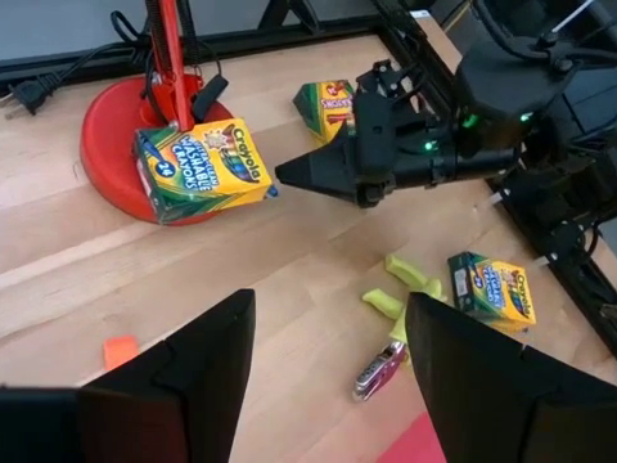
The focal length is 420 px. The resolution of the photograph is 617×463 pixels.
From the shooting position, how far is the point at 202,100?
1.205ft

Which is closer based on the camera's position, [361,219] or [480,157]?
[480,157]

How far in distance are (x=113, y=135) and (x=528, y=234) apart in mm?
542

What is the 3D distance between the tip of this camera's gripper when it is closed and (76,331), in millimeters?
258

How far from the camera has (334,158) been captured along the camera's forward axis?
0.365m

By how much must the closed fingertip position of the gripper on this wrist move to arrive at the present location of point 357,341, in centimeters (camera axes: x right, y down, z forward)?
(4.2, 8.6, 29.3)

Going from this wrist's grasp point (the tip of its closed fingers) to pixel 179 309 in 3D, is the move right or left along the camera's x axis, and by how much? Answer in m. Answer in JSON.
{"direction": "left", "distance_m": 0.111}

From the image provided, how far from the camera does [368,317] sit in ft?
1.378

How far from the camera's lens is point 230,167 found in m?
0.354

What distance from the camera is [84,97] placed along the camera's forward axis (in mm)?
373

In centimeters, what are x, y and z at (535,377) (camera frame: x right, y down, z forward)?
(3.5, 2.2, 6.4)

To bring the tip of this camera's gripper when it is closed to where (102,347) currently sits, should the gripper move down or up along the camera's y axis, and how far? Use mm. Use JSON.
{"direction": "down", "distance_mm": 65}

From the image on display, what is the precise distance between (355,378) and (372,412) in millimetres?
32

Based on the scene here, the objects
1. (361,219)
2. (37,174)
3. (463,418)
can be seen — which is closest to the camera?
(463,418)

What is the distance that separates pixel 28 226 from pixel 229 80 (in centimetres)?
26.4

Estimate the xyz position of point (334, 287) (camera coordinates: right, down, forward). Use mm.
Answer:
(26, 56, 416)

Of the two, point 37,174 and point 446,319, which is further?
point 37,174

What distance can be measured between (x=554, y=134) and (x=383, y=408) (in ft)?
0.903

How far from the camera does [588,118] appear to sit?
1.134 feet

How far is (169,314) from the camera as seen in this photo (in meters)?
0.329

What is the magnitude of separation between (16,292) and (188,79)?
0.202 meters

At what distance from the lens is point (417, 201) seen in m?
0.531

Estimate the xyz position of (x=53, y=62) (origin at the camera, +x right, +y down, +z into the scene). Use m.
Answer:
(-0.223, -0.148, 0.352)

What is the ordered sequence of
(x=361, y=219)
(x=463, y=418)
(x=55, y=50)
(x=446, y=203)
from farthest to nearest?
1. (x=446, y=203)
2. (x=361, y=219)
3. (x=55, y=50)
4. (x=463, y=418)

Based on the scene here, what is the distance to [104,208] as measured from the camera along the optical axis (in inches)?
13.39

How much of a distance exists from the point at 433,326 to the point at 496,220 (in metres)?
0.559
